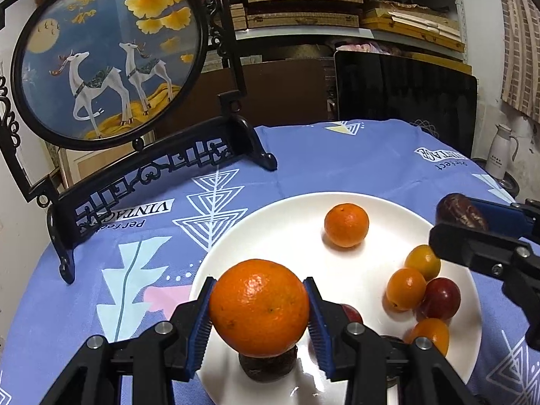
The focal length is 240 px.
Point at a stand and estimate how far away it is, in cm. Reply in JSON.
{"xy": [109, 53], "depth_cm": 20.8}
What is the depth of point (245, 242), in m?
0.234
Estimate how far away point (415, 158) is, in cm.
34.8
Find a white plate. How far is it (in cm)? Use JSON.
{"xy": [285, 222], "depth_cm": 25.3}
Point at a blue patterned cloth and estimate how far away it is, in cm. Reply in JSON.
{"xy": [339, 156], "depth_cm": 39.4}
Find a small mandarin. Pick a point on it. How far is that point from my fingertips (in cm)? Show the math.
Where the fingertips would meet: at (258, 286), depth ≈ 13.1 cm
Small mandarin: at (346, 225), depth ≈ 21.3 cm
Forward = object depth − fingertip depth = 21.3 − 13.1 = 8.2 cm
Right of the fingertips ≈ 8.3 cm
Down from the fingertips ≈ -3.5 cm
Total distance = √(forward² + right² + down²) = √(8.2² + 8.3² + (-3.5)²) = 12.2 cm
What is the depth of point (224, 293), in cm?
9.2
